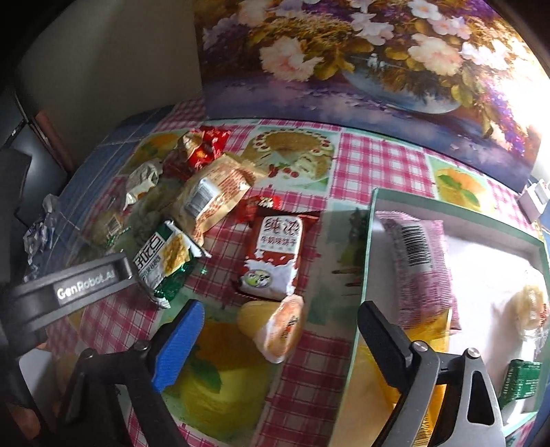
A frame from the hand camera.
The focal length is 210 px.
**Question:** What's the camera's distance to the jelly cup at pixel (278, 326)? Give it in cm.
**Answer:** Roughly 11.8 cm.

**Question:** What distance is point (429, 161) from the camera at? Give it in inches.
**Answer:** Roughly 8.4 in.

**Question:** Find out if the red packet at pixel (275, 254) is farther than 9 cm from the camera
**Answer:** Yes.

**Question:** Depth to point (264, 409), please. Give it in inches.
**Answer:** Roughly 4.8 in.

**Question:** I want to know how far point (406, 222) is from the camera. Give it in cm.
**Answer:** Roughly 14.1 cm.

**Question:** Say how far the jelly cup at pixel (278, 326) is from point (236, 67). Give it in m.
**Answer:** Roughly 0.338 m.

